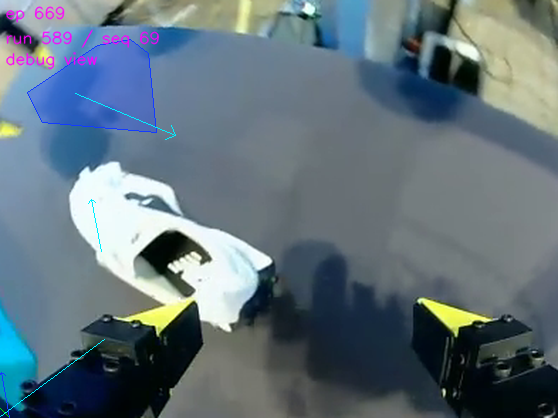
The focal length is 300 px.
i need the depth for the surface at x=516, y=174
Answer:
0.289 m
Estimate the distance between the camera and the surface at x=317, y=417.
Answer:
0.267 m
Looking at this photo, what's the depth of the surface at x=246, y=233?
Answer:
0.334 m
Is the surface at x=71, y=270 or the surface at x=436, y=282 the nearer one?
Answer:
the surface at x=436, y=282
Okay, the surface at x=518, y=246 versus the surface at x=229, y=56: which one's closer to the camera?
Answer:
the surface at x=518, y=246
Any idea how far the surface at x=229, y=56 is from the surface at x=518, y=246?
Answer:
0.475 m
